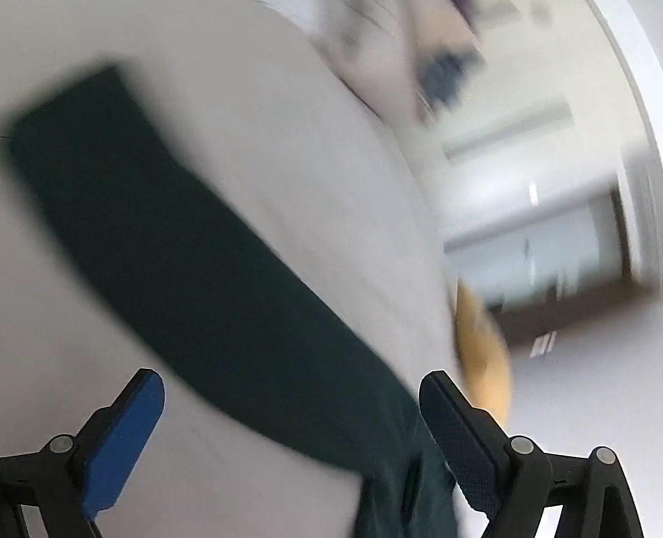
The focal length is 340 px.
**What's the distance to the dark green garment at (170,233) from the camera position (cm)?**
Close to 18.4 centimetres.

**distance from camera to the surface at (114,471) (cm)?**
The camera is 6.0 centimetres from the surface at (114,471).

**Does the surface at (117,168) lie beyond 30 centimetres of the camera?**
no

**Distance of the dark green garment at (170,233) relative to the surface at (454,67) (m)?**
Looks like 1.029 metres.

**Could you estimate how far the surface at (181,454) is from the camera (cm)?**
Estimated at 14.1 centimetres.

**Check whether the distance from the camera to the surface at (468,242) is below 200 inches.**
yes

